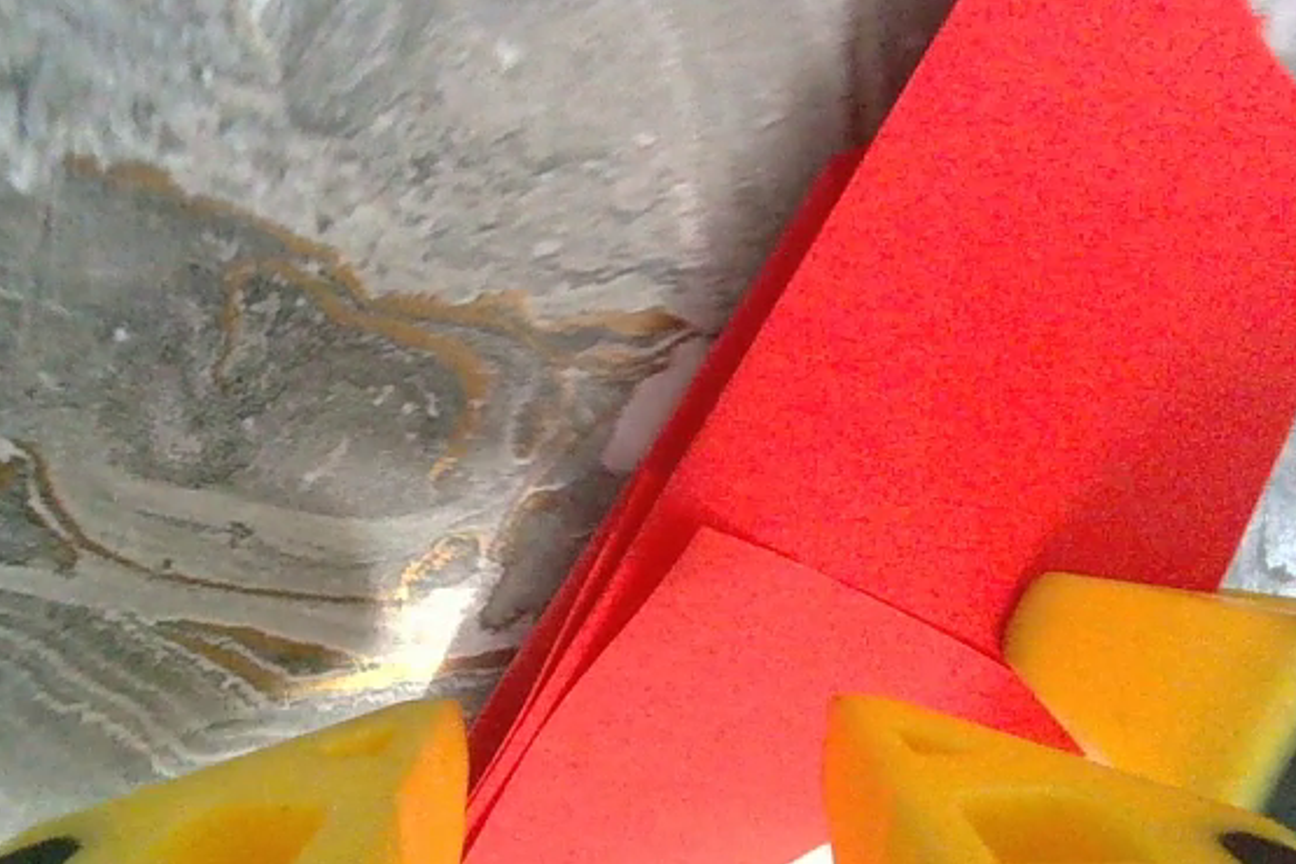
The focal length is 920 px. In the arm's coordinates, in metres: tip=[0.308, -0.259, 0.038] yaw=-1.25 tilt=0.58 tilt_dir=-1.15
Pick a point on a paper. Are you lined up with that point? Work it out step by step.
Paper: at (967, 379)
Where the gripper would land: (549, 646)
Error right in the picture ~ 0.061 m
Error up in the picture ~ 0.023 m
Picture right, in the arm's axes = (cos(yaw), sin(yaw)) = (cos(-1.25), sin(-1.25)) = (0.315, -0.949)
Picture up, in the arm's axes = (-sin(yaw), cos(yaw)) = (0.949, 0.315)
Move = error right * picture right + error up * picture up = 0.061 * (0.315, -0.949) + 0.023 * (0.949, 0.315) = (0.041, -0.051) m
New position = tip + move = (0.308, -0.259) + (0.041, -0.051) = (0.349, -0.310) m
Length of the move = sqrt(0.041**2 + (-0.051)**2) = 0.065 m
Lined up (within 0.02 m)? 0.065 >= 0.02, so no
